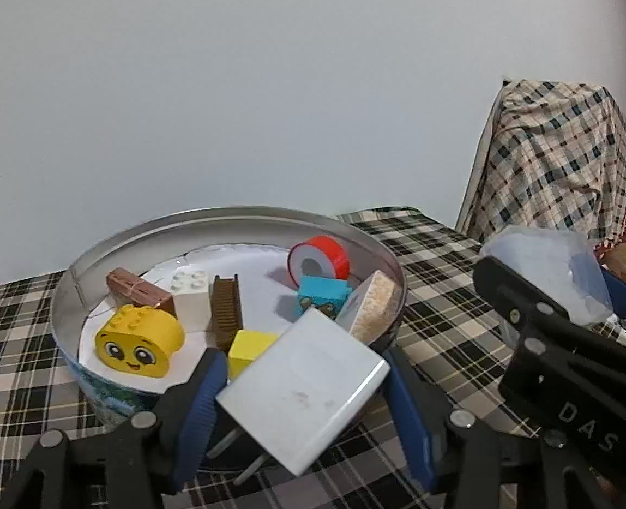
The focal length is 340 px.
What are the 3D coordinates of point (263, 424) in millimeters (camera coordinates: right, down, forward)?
(-14, 50, 88)

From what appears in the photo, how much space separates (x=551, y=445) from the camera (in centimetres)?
5.7

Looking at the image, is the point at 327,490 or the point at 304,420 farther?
the point at 327,490

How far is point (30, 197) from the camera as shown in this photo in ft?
0.950

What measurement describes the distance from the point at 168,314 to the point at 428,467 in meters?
0.199

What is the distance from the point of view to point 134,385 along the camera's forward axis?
19.5 centimetres

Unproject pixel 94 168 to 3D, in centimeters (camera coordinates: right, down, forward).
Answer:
(-25.5, -10.5, 32.2)

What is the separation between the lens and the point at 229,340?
22.9 cm

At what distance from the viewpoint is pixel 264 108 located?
1.299 feet

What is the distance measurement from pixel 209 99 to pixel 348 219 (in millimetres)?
272

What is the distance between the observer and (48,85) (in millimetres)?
252

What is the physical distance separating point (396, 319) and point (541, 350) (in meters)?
0.117

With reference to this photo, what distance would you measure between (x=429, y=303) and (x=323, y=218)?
0.138 meters

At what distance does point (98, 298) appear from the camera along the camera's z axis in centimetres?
25.8

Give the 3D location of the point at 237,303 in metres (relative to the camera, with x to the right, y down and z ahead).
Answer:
(-0.062, 0.040, 0.269)

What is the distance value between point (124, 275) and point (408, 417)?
0.243m

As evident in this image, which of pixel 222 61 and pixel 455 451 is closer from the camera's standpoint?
pixel 455 451

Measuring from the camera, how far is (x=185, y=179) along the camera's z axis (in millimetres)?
386

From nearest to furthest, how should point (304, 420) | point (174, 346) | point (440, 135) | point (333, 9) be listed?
point (304, 420), point (174, 346), point (333, 9), point (440, 135)

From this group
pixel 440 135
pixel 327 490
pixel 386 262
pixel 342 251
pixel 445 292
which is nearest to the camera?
pixel 327 490

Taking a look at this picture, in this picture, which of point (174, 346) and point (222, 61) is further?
point (222, 61)

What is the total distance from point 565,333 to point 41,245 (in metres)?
0.482

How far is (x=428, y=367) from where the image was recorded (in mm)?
238
